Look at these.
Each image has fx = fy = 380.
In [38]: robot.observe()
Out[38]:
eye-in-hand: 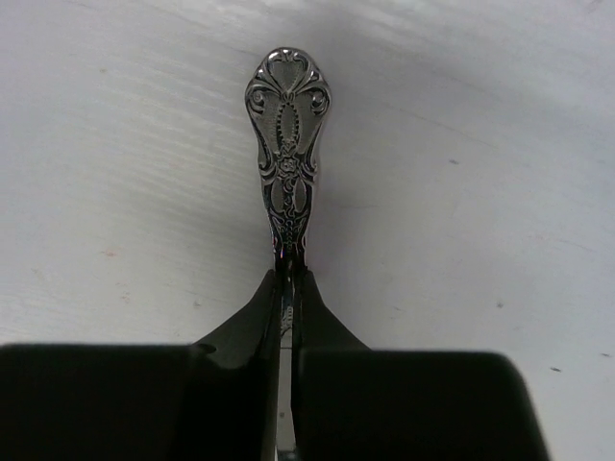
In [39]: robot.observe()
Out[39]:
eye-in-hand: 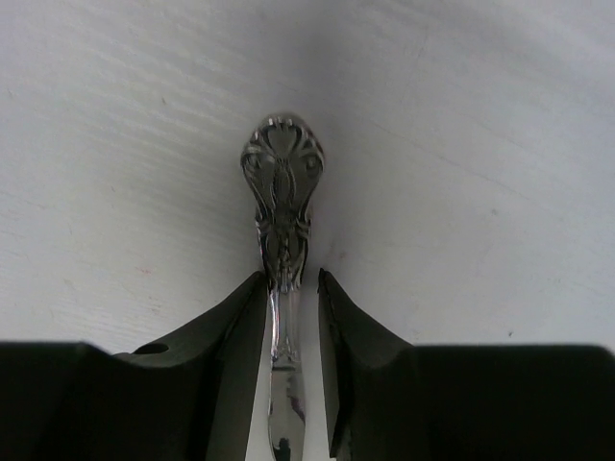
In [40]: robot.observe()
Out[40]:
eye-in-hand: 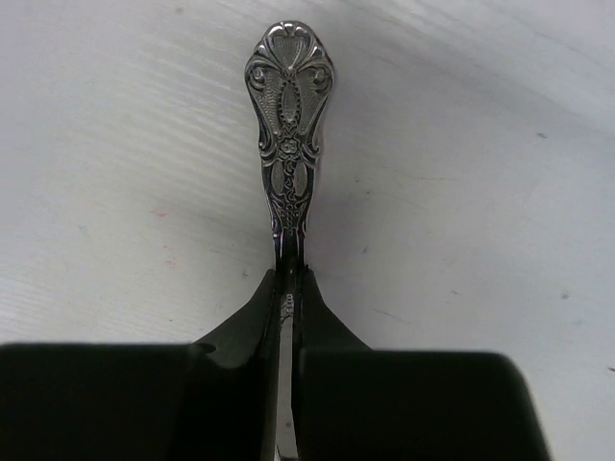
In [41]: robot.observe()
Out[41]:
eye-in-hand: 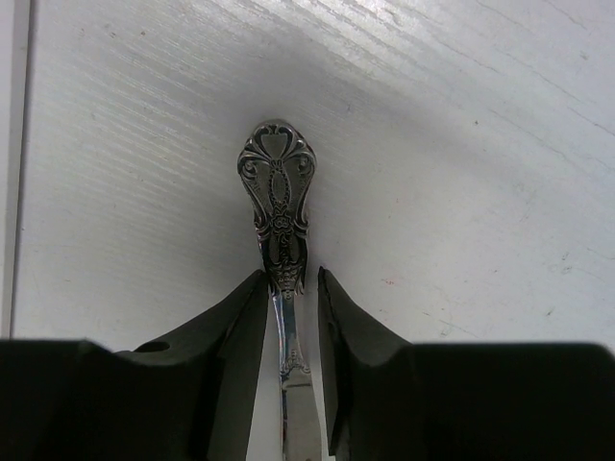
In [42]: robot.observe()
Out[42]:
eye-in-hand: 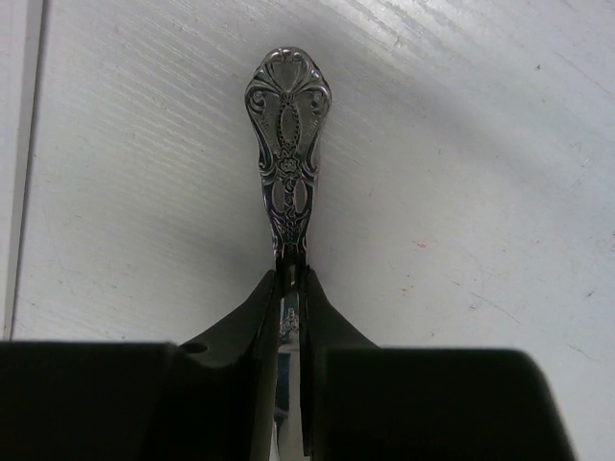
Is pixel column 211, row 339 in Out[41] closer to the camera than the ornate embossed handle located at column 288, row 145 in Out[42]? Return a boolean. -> True
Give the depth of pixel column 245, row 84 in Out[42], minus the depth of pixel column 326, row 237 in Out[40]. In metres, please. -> -0.029 meters
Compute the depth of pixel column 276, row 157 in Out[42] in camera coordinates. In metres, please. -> Around 0.120 meters
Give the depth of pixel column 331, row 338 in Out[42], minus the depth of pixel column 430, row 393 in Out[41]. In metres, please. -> 0.049 meters
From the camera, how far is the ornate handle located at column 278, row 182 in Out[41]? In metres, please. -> Around 0.126 meters
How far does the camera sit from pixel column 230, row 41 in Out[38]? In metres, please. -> Around 0.109 meters
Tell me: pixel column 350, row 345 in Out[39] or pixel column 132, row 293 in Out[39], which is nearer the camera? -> Pixel column 350, row 345 in Out[39]
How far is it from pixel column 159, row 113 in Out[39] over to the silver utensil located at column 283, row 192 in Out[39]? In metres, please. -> Around 0.045 meters
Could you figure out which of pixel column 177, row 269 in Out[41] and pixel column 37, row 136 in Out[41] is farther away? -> Pixel column 177, row 269 in Out[41]
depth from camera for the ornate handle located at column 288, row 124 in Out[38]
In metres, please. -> Around 0.116 meters
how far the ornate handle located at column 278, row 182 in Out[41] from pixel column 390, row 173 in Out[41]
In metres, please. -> Around 0.039 meters
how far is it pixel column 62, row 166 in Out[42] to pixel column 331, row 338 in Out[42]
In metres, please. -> Around 0.106 meters
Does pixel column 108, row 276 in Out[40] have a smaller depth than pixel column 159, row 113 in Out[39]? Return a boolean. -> False
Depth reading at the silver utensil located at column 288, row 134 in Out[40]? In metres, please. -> Around 0.117 meters
